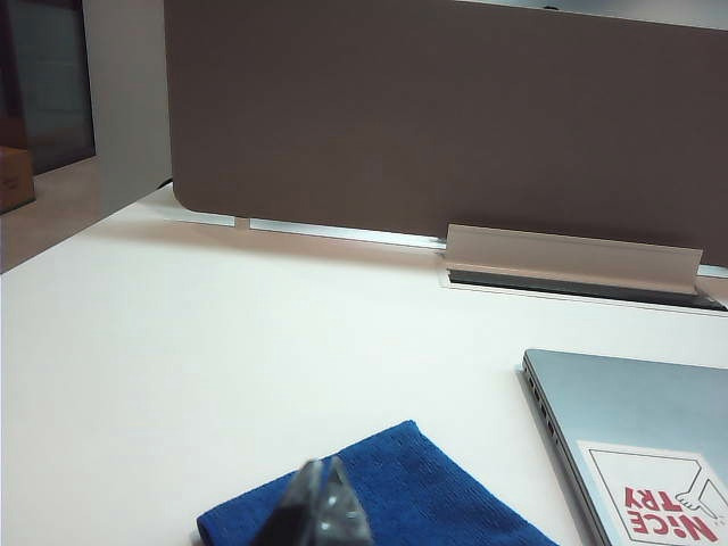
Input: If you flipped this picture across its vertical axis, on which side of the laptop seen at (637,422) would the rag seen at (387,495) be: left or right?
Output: right
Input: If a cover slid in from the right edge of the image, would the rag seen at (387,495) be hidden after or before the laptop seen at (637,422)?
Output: after
